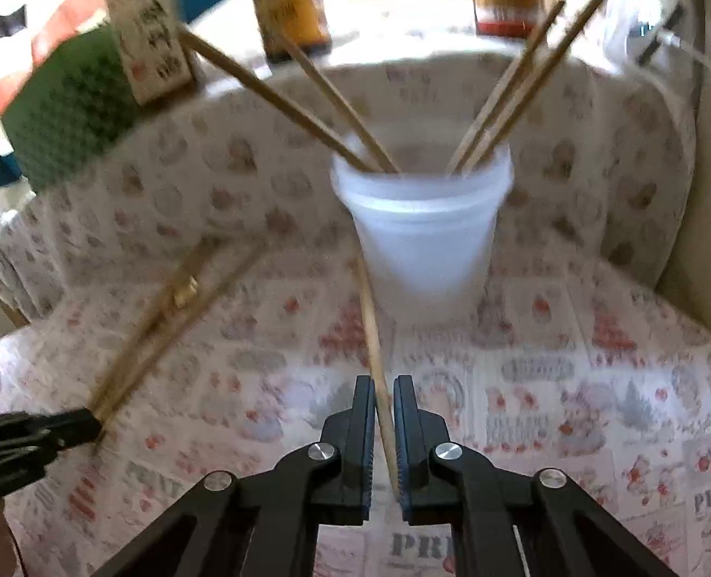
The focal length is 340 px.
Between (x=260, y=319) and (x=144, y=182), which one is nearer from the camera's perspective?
(x=260, y=319)

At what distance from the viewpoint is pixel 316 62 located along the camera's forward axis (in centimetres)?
21.4

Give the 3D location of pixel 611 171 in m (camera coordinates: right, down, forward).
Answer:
(0.204, -0.098, 0.201)

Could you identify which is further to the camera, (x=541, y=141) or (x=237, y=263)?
(x=237, y=263)

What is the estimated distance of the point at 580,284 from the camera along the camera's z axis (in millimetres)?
210

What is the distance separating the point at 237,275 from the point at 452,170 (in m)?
0.200

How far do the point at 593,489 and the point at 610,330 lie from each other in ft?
0.367

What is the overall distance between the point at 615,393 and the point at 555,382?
41 mm

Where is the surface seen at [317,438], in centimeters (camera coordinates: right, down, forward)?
(-2.2, 8.0, 16.7)

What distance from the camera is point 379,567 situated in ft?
0.369

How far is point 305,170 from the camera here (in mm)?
263

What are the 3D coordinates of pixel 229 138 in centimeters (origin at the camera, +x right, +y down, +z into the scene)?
(-10.5, -12.4, 24.5)

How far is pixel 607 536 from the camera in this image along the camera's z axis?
0.119ft

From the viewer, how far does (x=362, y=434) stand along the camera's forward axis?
8.5 cm

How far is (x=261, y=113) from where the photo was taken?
0.752ft

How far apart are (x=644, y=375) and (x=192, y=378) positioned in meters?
0.304

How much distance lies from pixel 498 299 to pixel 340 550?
0.593 feet

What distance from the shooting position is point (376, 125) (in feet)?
0.753

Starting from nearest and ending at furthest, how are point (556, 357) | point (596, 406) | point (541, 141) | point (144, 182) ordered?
point (596, 406), point (556, 357), point (541, 141), point (144, 182)

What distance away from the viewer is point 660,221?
217mm

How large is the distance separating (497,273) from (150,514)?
287 mm

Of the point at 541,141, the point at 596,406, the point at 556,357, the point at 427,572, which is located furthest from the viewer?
the point at 541,141

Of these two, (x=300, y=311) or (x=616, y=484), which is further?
(x=300, y=311)
